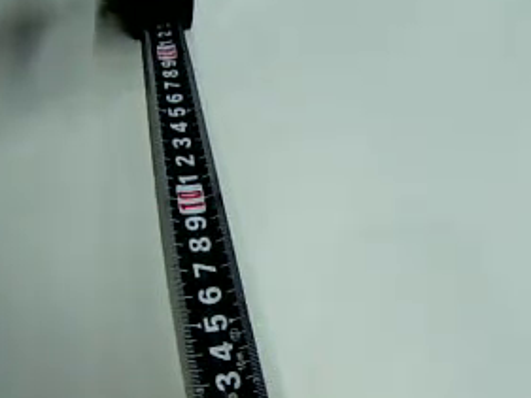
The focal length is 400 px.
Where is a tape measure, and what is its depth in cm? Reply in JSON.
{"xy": [218, 348], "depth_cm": 12.5}
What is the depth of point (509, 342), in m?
0.14
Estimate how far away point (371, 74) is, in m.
0.19
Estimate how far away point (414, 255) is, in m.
0.15
